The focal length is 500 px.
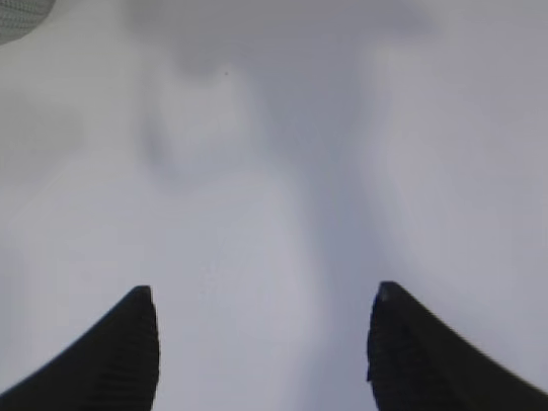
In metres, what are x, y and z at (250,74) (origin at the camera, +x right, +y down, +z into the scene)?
(-0.014, -0.080, 0.301)

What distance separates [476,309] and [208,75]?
222mm

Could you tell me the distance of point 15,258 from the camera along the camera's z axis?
1.077ft

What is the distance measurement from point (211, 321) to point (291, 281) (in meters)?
0.059

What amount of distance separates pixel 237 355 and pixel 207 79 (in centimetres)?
18.0

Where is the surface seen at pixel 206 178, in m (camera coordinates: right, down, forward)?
(-0.043, -0.017, 0.313)

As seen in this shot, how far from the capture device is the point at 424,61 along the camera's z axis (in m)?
0.295

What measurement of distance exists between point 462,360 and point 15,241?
0.314m

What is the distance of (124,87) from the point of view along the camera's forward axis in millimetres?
305

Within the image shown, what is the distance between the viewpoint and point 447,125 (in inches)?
11.83

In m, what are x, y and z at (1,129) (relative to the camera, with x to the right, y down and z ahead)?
(-0.173, -0.049, 0.314)

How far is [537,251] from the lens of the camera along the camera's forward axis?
12.24 inches

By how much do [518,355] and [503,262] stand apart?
2.43 inches

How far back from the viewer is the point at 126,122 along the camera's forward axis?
30.9cm

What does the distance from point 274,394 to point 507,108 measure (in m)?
0.232

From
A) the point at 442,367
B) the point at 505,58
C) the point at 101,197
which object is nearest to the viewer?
the point at 442,367

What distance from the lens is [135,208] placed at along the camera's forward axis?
318mm

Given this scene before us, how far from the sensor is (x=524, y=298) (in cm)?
31.6

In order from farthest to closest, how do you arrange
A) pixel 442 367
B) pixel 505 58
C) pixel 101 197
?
pixel 101 197, pixel 505 58, pixel 442 367

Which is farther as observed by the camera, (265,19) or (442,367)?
(265,19)

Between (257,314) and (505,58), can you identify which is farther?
(257,314)

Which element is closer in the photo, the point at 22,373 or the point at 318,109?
the point at 318,109

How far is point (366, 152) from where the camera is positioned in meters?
0.305
